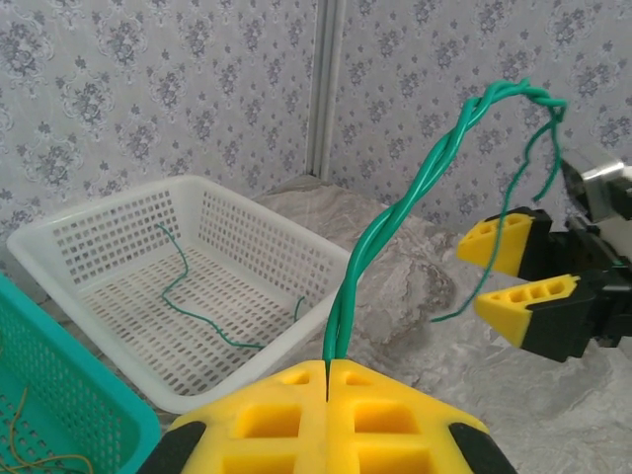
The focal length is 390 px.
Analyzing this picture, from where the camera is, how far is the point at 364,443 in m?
0.06

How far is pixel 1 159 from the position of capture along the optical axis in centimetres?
42.0

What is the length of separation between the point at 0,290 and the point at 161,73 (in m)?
0.34

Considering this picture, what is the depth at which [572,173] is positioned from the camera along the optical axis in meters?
0.25

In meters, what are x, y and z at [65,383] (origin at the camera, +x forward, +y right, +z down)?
(0.330, -0.220, 0.126)

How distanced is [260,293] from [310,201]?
0.969ft

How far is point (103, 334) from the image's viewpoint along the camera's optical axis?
33.2cm

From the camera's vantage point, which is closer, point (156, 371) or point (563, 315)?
point (563, 315)

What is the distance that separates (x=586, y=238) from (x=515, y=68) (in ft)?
1.54

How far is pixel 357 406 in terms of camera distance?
7.0cm

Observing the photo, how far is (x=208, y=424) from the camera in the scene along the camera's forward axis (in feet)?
0.21

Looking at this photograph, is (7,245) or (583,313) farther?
(7,245)

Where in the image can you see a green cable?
[395, 222]

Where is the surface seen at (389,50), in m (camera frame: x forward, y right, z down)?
(0.737, 0.132, -0.357)

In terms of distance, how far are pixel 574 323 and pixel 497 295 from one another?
47 mm

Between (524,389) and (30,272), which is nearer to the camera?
(30,272)

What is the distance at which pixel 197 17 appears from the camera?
0.55 m

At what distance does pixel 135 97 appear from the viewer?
51.7 cm
